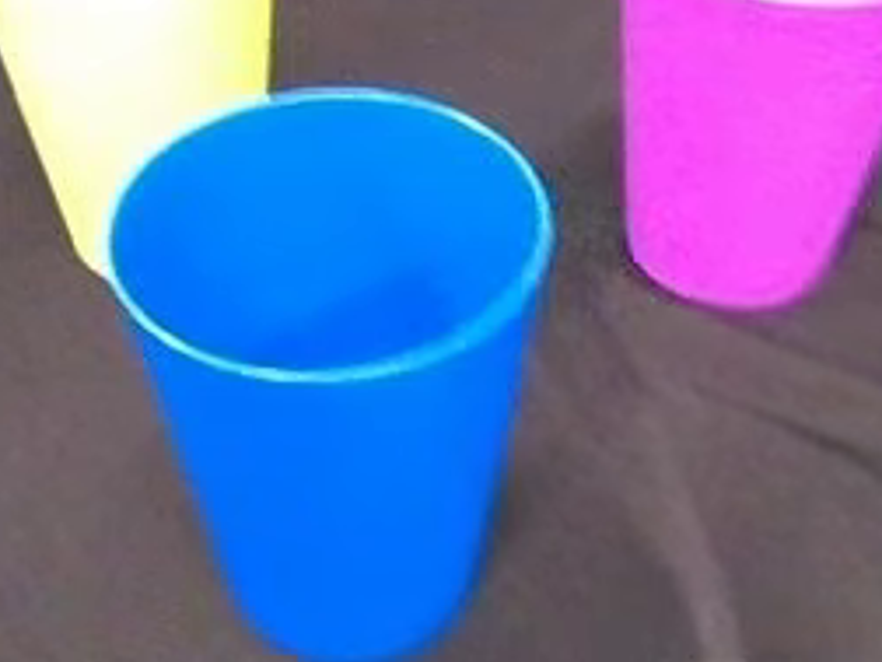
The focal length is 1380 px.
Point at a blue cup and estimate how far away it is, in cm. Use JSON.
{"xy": [334, 253], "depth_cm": 23.9}
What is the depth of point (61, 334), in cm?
30.3
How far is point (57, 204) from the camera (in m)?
0.337
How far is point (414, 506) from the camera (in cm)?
20.3
